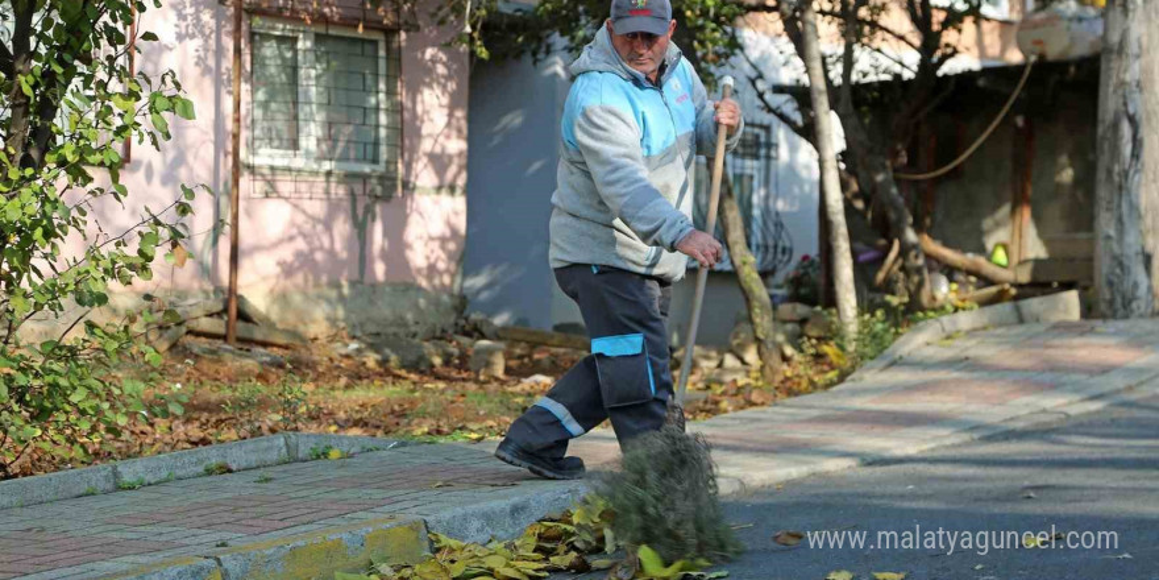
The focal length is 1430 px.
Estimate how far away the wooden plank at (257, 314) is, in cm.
1182.8
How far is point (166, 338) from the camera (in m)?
10.75
